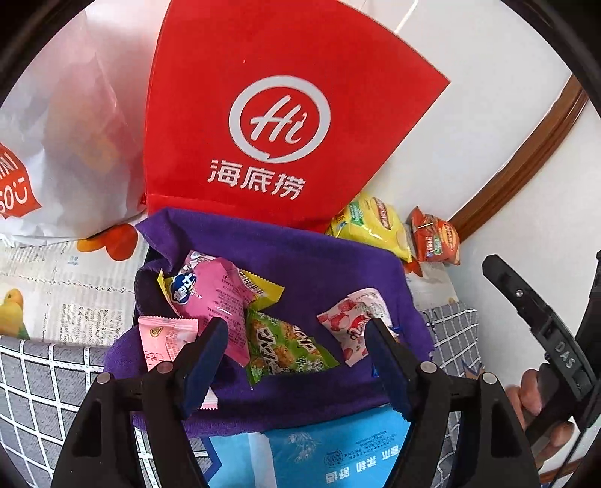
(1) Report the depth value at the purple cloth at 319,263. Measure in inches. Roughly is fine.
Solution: 12 inches
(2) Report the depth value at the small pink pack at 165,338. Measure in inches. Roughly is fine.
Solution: 5 inches
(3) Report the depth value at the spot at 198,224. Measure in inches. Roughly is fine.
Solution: 9 inches
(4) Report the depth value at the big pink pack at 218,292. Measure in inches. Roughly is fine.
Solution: 6 inches
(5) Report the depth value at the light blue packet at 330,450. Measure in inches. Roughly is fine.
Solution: 5 inches
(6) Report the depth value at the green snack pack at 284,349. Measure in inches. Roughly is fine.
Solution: 7 inches
